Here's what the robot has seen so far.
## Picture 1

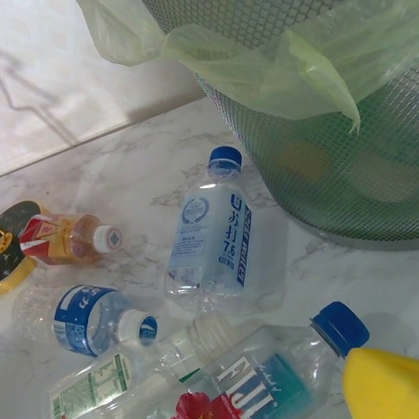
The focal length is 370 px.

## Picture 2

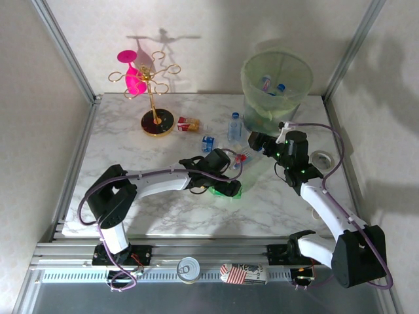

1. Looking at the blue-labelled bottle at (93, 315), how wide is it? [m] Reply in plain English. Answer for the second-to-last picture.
0.059 meters
